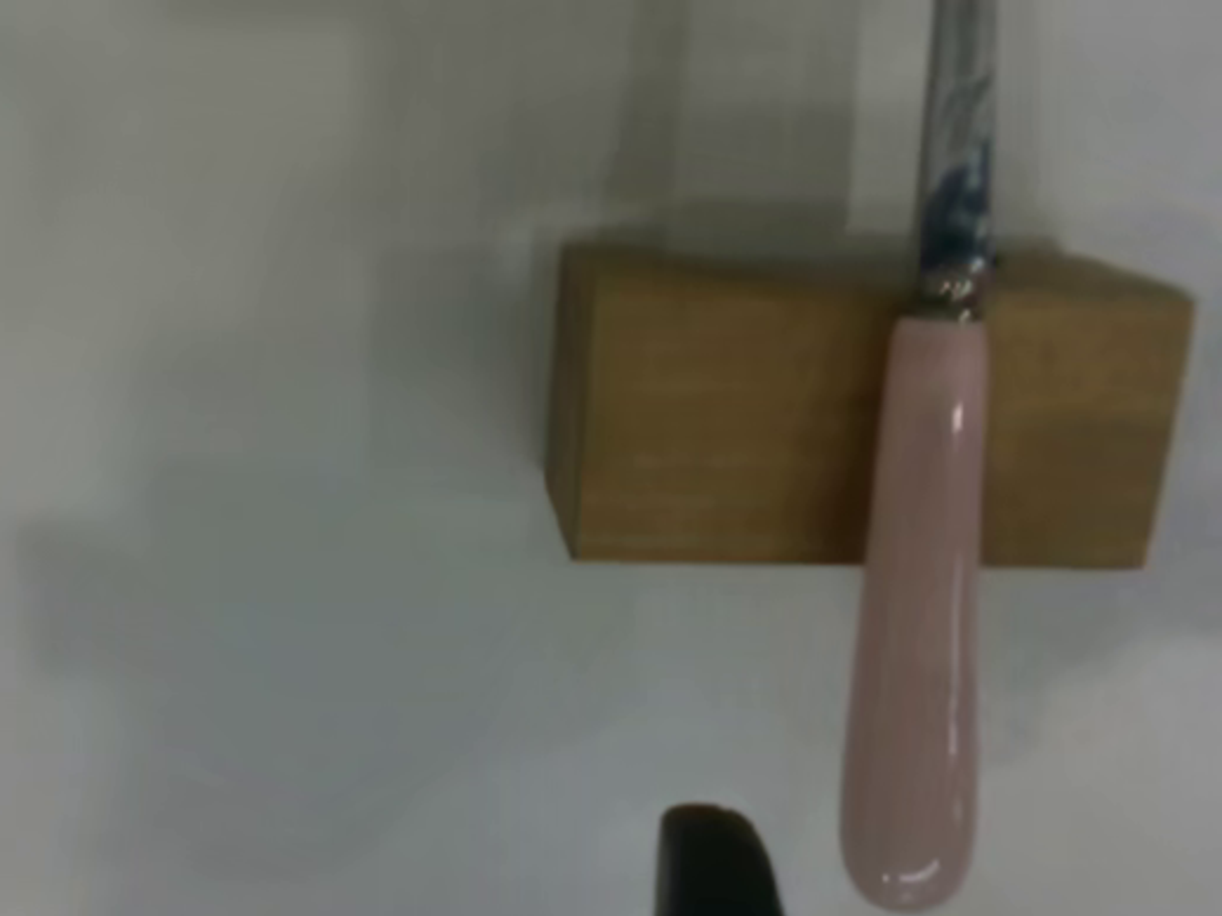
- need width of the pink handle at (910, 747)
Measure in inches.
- Around 0.4 inches
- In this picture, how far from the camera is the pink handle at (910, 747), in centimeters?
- Around 14.2 centimeters
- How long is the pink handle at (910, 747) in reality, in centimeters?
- Around 5.8 centimeters
